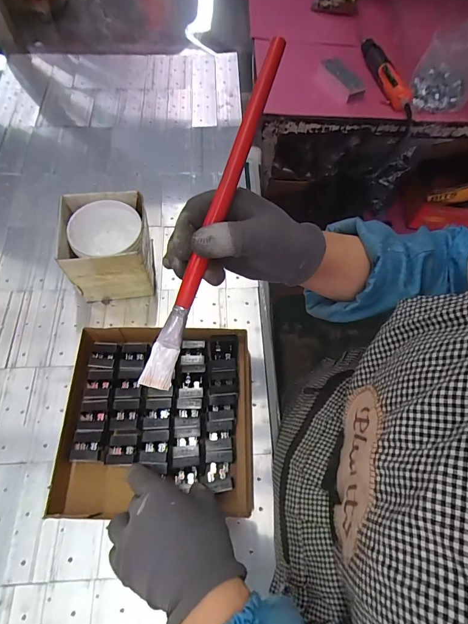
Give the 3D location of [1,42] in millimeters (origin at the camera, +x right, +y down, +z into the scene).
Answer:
(-572, -664, 868)

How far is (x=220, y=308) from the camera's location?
0.520 meters

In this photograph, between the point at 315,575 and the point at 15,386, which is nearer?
the point at 315,575

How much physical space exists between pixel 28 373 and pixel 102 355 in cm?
11.3

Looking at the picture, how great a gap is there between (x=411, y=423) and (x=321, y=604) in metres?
0.207

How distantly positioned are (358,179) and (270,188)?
27.9cm

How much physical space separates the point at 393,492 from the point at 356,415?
0.084 metres

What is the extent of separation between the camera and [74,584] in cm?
37.5

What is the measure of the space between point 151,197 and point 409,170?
2.851 feet

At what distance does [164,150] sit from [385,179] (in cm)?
76.2

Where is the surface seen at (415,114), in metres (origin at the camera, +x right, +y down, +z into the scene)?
(0.399, -0.434, 0.771)

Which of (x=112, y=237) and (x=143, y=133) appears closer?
(x=112, y=237)

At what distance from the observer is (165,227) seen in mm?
593

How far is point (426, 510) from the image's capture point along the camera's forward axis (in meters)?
0.172

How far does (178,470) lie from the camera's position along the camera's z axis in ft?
1.289

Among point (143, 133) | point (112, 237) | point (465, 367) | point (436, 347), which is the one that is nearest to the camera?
point (465, 367)

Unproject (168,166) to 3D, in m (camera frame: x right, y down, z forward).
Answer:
(-0.120, -0.267, 0.645)

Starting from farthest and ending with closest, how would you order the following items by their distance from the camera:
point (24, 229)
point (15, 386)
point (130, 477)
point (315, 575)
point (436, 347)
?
point (24, 229), point (15, 386), point (130, 477), point (315, 575), point (436, 347)

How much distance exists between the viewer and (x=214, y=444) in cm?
40.6

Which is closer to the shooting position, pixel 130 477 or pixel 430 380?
pixel 430 380

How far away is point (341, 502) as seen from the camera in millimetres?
271

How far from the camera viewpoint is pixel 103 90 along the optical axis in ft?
2.417

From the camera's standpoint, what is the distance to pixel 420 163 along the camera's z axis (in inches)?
42.47
